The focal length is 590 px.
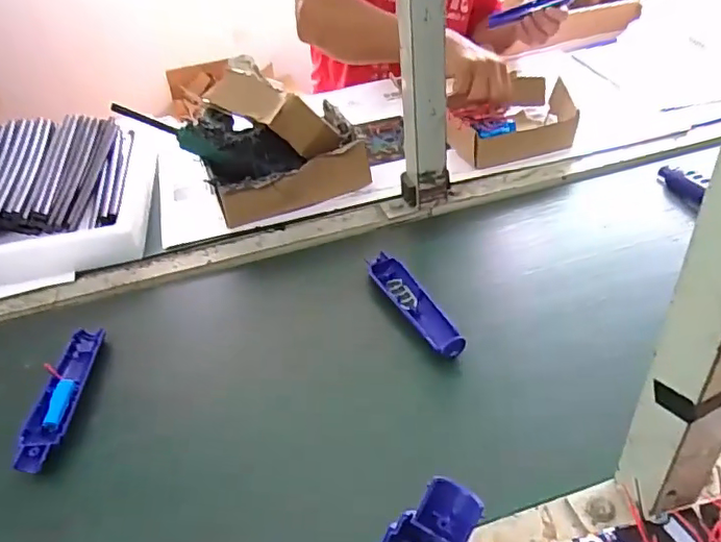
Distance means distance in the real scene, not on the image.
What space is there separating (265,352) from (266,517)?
0.179 metres

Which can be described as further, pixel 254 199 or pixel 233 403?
pixel 254 199

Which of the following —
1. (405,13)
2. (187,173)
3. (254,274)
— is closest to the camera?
(405,13)

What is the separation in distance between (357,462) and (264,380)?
15.2cm

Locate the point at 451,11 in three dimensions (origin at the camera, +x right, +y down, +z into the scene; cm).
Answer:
(17.7, -50.4, 115.1)

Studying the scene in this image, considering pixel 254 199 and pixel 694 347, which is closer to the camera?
pixel 694 347

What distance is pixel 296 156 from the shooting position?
0.792 metres

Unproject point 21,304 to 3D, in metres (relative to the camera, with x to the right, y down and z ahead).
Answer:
(-0.400, 0.040, 0.698)

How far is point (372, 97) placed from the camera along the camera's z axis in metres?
1.036

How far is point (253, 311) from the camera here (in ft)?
2.261

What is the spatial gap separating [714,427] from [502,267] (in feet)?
1.121

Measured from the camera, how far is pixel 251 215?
74.2 centimetres

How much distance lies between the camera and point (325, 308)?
0.723 metres

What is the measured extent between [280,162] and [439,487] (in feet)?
1.943

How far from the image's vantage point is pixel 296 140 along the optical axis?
783 millimetres

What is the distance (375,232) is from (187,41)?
6.387ft

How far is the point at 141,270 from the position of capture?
2.358 feet

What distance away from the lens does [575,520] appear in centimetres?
42.7

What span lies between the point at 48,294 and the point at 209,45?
6.123 feet

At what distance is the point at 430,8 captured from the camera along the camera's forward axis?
2.028ft

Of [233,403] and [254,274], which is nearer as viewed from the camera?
[233,403]

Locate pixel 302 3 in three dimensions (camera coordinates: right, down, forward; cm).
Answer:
(-9.0, -41.7, 92.4)

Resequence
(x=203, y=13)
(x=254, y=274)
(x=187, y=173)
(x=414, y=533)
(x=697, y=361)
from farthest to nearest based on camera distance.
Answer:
1. (x=203, y=13)
2. (x=187, y=173)
3. (x=254, y=274)
4. (x=697, y=361)
5. (x=414, y=533)
